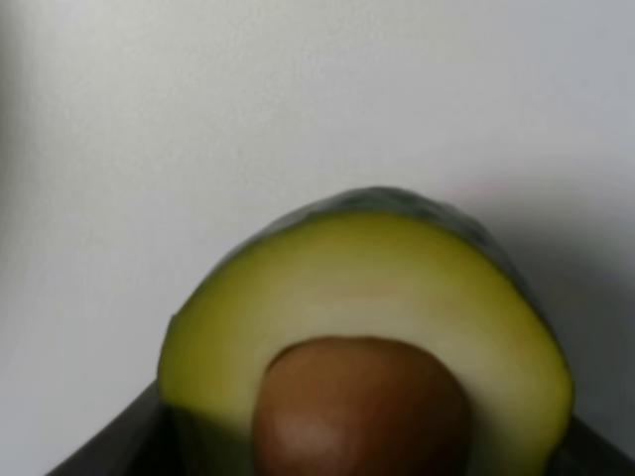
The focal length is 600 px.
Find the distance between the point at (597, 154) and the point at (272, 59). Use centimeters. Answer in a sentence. The straight-line distance between the point at (597, 154) and the point at (272, 59) is 6.0 centimeters.
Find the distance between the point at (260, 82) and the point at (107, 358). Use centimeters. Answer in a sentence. The straight-line distance between the point at (260, 82) and the point at (107, 358) is 7.7 centimeters.
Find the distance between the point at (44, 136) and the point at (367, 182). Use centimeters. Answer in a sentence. The straight-line distance between the point at (44, 136) and the point at (367, 182) is 7.1 centimeters.
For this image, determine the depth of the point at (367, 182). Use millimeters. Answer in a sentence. In camera coordinates, the point at (367, 182) has a depth of 115 millimeters.
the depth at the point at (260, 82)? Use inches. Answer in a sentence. The camera sees the point at (260, 82) at a depth of 4.5 inches.
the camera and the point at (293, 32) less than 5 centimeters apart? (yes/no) No
